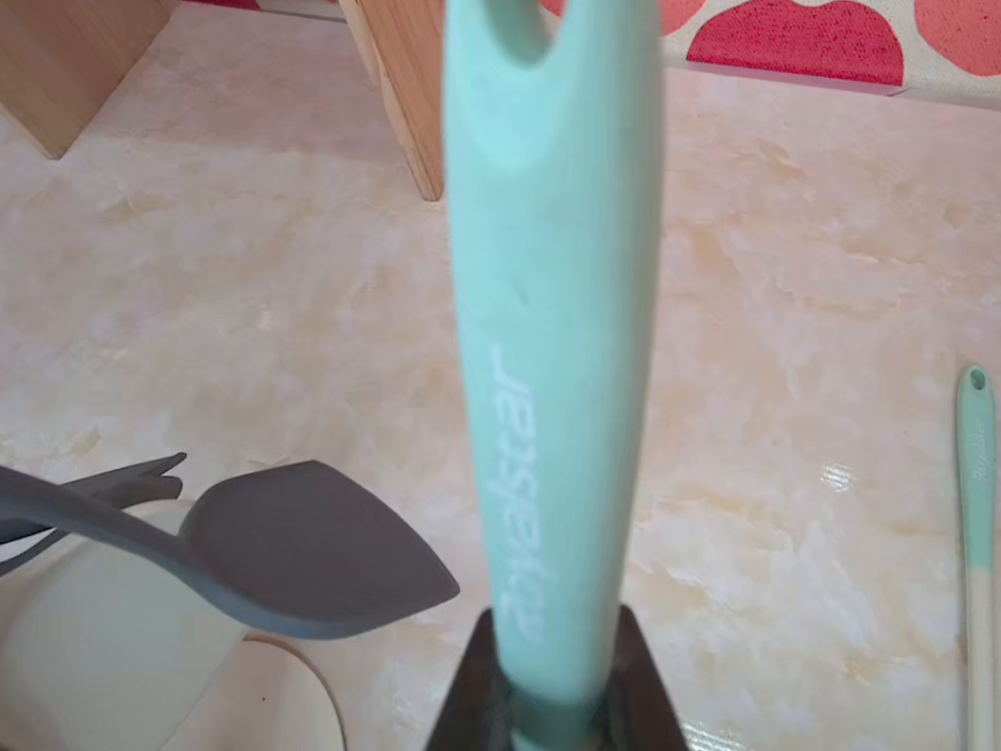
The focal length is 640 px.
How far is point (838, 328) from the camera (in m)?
0.422
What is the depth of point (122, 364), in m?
0.473
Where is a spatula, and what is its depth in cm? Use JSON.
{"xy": [553, 109], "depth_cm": 4.7}
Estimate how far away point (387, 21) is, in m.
0.414
